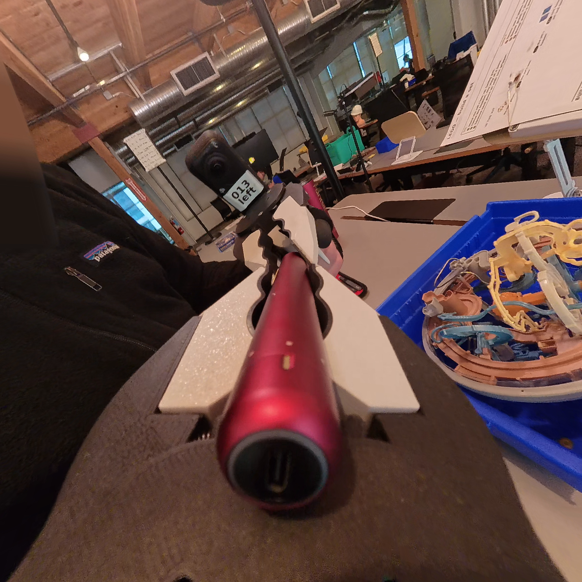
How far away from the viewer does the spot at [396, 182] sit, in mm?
2691 mm

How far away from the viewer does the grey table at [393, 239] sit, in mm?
628 mm

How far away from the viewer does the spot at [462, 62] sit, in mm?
3060 mm

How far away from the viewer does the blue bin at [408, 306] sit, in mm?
345 mm

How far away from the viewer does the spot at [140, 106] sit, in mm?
3747 mm

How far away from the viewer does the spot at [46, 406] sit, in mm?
179 mm

